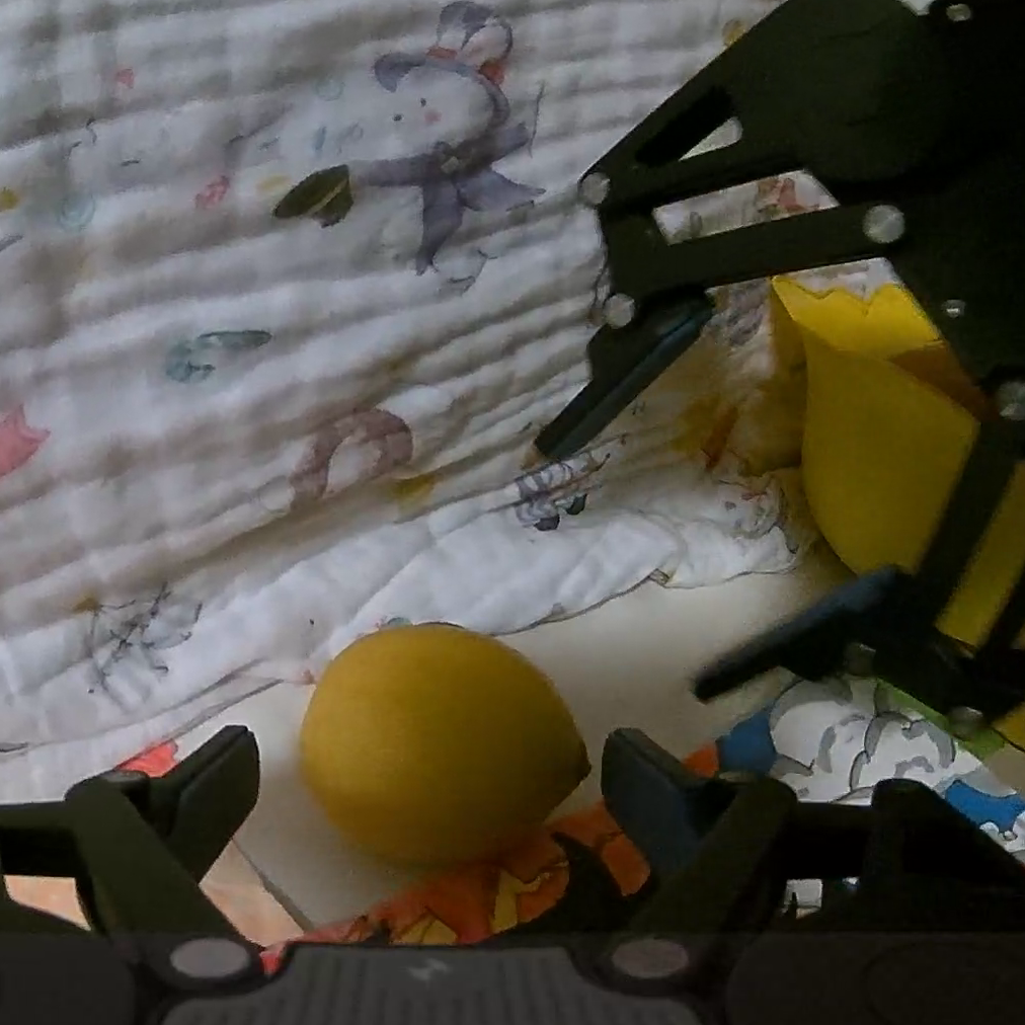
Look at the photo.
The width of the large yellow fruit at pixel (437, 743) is 5.6 centimetres.
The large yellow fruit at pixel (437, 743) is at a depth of 15.1 centimetres.
